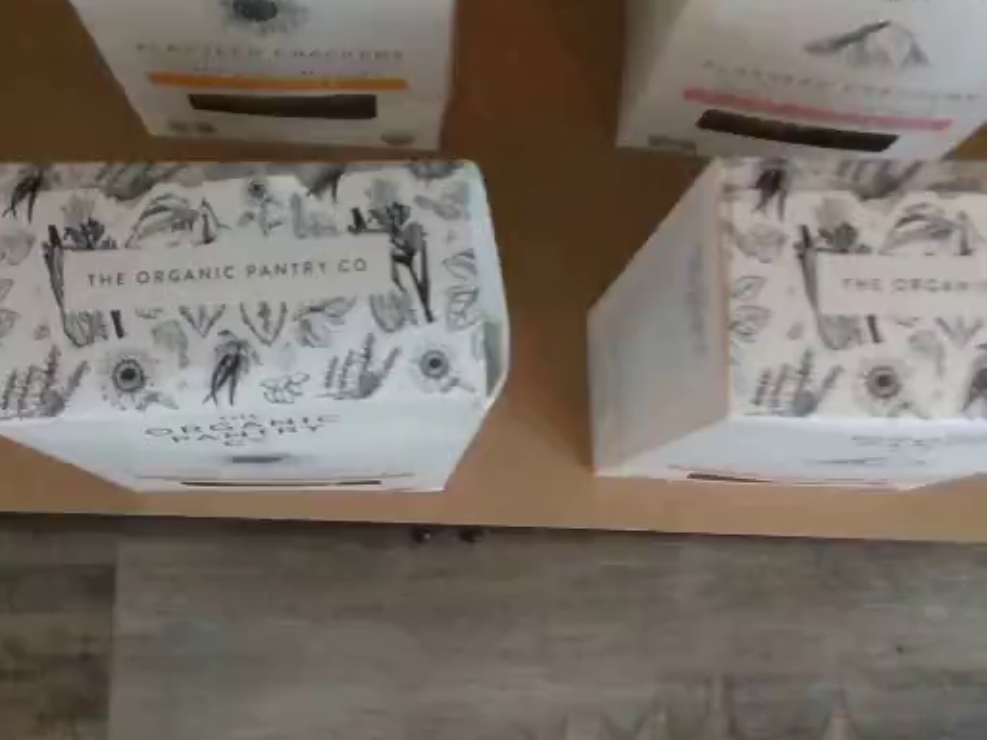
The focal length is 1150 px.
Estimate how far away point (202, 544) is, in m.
0.514
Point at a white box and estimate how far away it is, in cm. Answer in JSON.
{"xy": [253, 8], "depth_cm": 36.1}
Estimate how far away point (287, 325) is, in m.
0.269
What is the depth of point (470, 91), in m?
0.484
